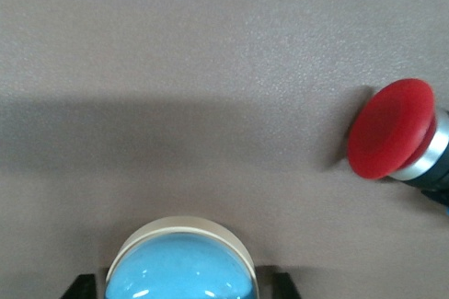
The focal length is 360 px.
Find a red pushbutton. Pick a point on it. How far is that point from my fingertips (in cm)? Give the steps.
Where the fingertips would meet: pixel (183, 284), depth: about 16.4 cm
Red pushbutton: pixel (392, 132), depth: about 11.8 cm
Ahead = object depth - fingertip depth = 11.8 - 16.4 = -4.6 cm
Right of the fingertips: about 7.3 cm
Down from the fingertips: about -6.7 cm
Total distance = sqrt(ahead^2 + right^2 + down^2) = sqrt((-4.6)^2 + 7.3^2 + (-6.7)^2) = 10.9 cm
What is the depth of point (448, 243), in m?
0.152
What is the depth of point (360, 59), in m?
0.141
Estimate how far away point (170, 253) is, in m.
0.126
